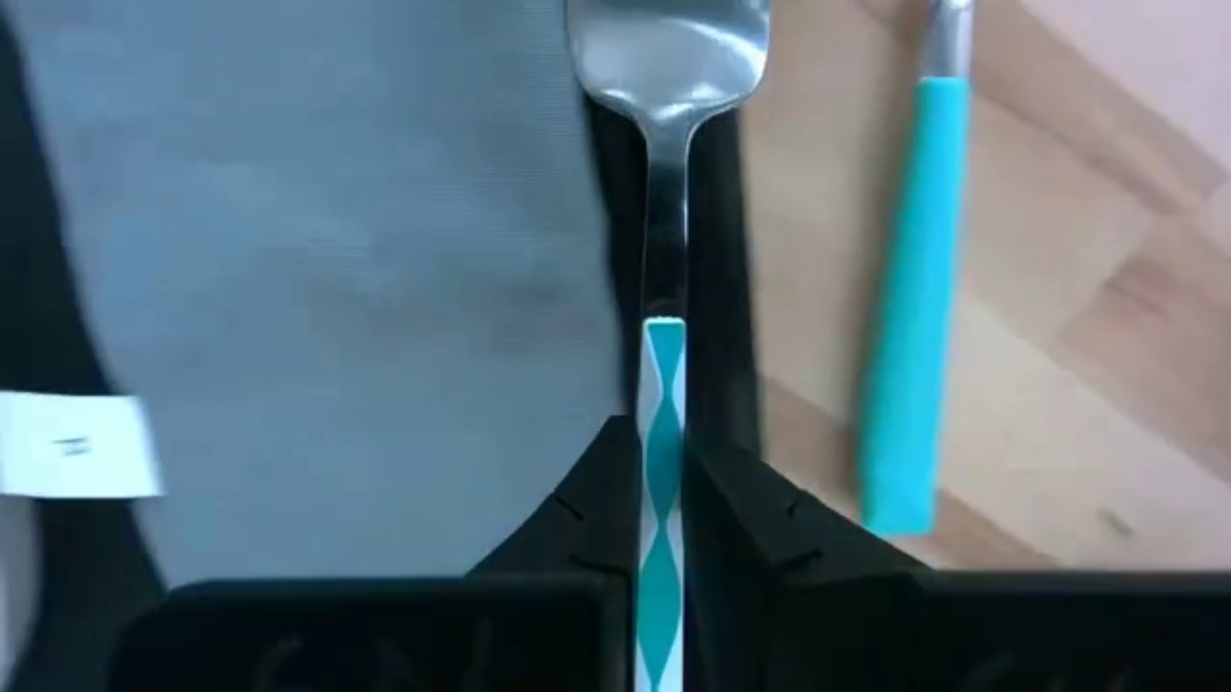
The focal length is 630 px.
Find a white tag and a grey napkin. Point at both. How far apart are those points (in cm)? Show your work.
White tag: at (70, 446), depth: about 15.4 cm
Grey napkin: at (329, 250), depth: about 14.4 cm
Difference across the image: about 8.4 cm
Depth difference = 15.4 - 14.4 = 1.0 cm
Straight-line distance = sqrt(difference across the image^2 + depth difference^2) = sqrt(8.4^2 + 1.0^2) = 8.5 cm
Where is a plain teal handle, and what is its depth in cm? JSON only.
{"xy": [906, 289], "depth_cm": 14.5}
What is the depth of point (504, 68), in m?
0.135
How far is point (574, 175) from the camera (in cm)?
14.0
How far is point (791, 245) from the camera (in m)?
0.155
